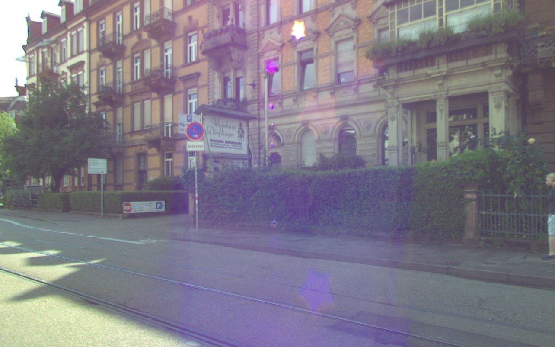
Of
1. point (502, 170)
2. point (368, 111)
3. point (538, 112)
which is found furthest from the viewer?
point (368, 111)

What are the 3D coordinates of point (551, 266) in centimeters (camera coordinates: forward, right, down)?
(800, 502, 166)

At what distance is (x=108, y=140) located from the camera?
33232 millimetres

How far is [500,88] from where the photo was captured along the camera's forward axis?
1361 cm

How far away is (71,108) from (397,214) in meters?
28.9

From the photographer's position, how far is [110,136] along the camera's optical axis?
33.1 meters

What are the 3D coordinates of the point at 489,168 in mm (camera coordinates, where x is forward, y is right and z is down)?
(10231, 4972, -99)

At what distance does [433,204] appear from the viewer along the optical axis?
35.7 ft

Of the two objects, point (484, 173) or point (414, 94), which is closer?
point (484, 173)

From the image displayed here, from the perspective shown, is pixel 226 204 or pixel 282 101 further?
pixel 282 101

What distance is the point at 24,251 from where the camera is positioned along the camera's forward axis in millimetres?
11284

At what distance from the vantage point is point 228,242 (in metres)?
12.6

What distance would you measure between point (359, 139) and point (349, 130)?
0.80 m

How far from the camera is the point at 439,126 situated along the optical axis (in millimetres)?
16796

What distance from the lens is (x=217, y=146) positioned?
701 inches

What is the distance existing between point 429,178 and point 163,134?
70.6 ft

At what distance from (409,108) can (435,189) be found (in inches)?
276

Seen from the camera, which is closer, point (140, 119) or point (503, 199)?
point (503, 199)

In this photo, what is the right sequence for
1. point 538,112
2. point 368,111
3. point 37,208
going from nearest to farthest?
point 538,112 → point 368,111 → point 37,208

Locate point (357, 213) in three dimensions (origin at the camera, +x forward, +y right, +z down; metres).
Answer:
(12.27, 2.27, 1.09)

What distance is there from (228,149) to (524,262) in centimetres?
1234

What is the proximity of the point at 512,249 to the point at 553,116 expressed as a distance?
699 centimetres

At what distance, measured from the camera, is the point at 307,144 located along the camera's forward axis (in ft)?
69.9
